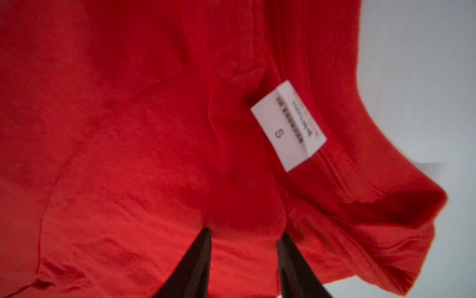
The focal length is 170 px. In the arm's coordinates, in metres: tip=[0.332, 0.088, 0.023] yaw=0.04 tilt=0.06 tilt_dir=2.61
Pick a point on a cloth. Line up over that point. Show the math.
Cloth: pixel (129, 154)
Going straight down, the gripper lands at: (240, 242)
Error right in the picture ≈ -0.054 m
Error up in the picture ≈ 0.048 m
Picture right, in the arm's axes = (cos(yaw), sin(yaw)) = (cos(0.04), sin(0.04)) = (0.999, 0.040)
Picture up, in the arm's axes = (-sin(yaw), cos(yaw)) = (-0.040, 0.999)
Move = error right * picture right + error up * picture up = -0.054 * (0.999, 0.040) + 0.048 * (-0.040, 0.999) = (-0.056, 0.046) m
Target = tip + move = (0.332, 0.088) + (-0.056, 0.046) = (0.276, 0.134) m
Length of the move = sqrt((-0.056)^2 + 0.046^2) = 0.072 m
Lined up to begin with (within 0.02 m)? 0.072 >= 0.02, so no
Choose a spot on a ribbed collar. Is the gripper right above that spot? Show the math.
Ribbed collar: pixel (337, 144)
Going straight down, the gripper lands at: (240, 242)
Error right in the picture ≈ 0.046 m
Error up in the picture ≈ 0.053 m
Picture right, in the arm's axes = (cos(yaw), sin(yaw)) = (cos(0.04), sin(0.04)) = (0.999, 0.040)
Picture up, in the arm's axes = (-sin(yaw), cos(yaw)) = (-0.040, 0.999)
Move = error right * picture right + error up * picture up = 0.046 * (0.999, 0.040) + 0.053 * (-0.040, 0.999) = (0.044, 0.055) m
Target = tip + move = (0.332, 0.088) + (0.044, 0.055) = (0.376, 0.143) m
Length of the move = sqrt(0.044^2 + 0.055^2) = 0.070 m
Lined up (within 0.02 m)? 0.070 >= 0.02, so no
